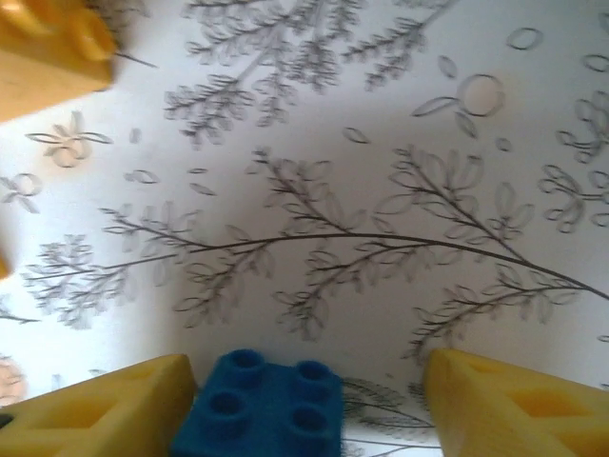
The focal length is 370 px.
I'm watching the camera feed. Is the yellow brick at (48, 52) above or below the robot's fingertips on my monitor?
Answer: Above
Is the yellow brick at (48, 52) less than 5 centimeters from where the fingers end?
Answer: No
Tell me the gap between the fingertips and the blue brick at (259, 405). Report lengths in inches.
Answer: 0.6 inches
